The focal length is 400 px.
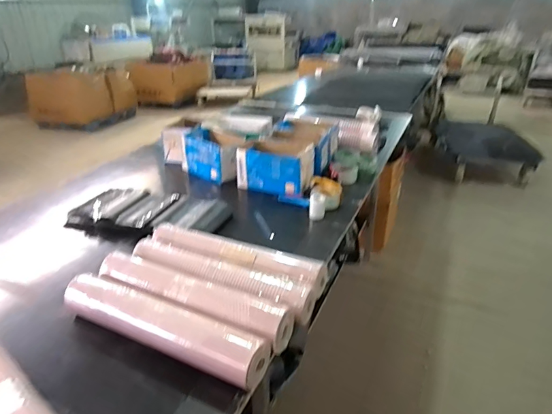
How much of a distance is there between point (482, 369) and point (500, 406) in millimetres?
222

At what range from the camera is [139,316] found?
2.862 feet

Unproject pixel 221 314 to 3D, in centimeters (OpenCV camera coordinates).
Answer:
(-11.8, 23.2, 86.9)

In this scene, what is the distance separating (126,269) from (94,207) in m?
0.513

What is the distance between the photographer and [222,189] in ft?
5.716

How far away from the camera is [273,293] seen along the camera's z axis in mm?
948

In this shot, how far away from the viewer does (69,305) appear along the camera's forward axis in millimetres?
957

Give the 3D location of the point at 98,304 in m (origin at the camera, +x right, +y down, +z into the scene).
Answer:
(-0.399, 0.218, 0.903)

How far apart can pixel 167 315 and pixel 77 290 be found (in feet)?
0.834

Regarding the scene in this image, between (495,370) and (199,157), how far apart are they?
5.938 ft

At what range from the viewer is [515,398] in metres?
1.878

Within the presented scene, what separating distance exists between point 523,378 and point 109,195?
6.806 feet

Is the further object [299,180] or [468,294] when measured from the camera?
[468,294]

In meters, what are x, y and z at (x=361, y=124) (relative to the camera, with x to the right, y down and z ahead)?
(0.455, -0.439, 2.146)

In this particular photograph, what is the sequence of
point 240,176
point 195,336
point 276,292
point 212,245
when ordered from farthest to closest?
point 240,176, point 212,245, point 276,292, point 195,336

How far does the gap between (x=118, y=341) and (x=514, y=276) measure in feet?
7.974

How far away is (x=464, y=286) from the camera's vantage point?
8.255ft

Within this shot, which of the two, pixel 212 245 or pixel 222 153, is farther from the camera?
pixel 222 153

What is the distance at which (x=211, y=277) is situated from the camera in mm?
1004

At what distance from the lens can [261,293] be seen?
0.955 m

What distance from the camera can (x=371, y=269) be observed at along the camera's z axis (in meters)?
2.786

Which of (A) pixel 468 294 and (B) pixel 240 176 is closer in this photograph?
(B) pixel 240 176

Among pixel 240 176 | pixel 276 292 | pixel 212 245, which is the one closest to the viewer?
pixel 276 292
